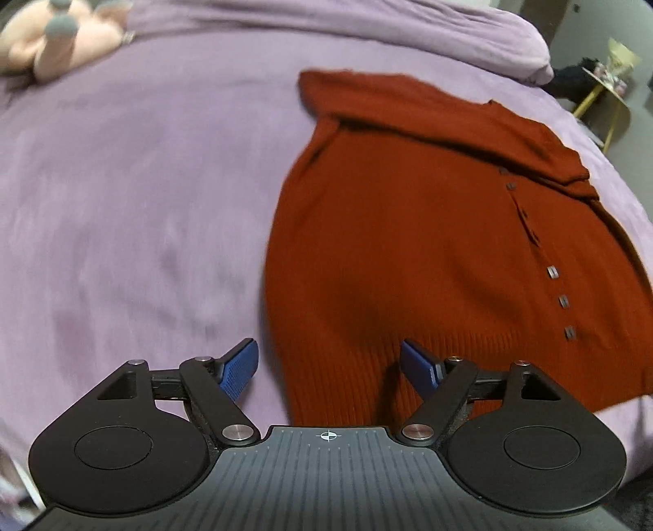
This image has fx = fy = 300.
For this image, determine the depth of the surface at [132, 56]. about 44.6cm
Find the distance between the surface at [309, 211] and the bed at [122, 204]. about 15.8cm
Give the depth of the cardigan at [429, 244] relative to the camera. about 21.8cm
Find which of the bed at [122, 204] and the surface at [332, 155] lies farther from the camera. the surface at [332, 155]
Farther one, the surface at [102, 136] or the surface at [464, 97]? the surface at [464, 97]
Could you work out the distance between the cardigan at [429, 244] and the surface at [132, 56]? about 72.3cm
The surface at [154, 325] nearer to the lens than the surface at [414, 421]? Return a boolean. false
